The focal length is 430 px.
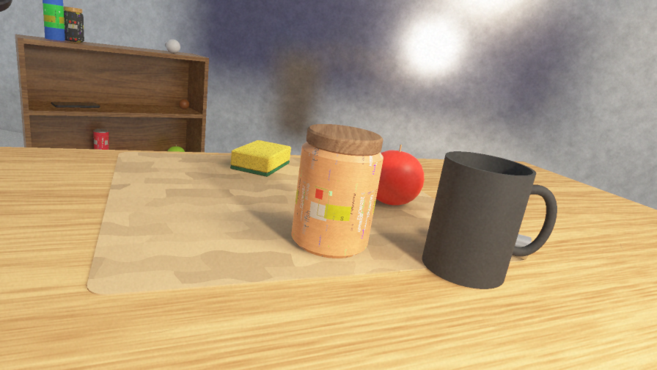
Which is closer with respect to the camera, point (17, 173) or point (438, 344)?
point (438, 344)

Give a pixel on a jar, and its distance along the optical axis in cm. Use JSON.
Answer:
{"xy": [336, 190], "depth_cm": 40.0}

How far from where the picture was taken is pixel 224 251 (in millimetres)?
411

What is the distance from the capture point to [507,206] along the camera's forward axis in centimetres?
38.5

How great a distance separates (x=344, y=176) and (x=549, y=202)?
0.21 metres

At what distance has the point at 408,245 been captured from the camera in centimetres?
48.3

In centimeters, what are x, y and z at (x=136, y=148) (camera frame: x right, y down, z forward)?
(-83.3, -15.7, 184.0)

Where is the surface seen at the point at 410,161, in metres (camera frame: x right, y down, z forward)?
(0.111, -0.031, 0.576)

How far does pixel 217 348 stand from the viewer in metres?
0.29

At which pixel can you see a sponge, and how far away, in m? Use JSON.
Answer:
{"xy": [260, 158], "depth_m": 0.646}

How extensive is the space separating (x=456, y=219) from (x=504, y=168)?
0.09m

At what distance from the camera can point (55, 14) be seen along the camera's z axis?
4.776 feet

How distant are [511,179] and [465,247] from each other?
75 millimetres

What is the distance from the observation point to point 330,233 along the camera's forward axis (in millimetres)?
413

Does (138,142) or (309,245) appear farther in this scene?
(138,142)

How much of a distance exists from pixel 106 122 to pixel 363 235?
1642 mm

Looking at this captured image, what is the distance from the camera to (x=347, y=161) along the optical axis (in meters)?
0.39

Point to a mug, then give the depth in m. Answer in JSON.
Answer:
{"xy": [482, 219], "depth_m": 0.389}

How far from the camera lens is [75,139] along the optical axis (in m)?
1.69

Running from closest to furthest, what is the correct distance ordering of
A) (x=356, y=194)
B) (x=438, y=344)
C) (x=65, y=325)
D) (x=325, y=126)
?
(x=65, y=325) < (x=438, y=344) < (x=356, y=194) < (x=325, y=126)
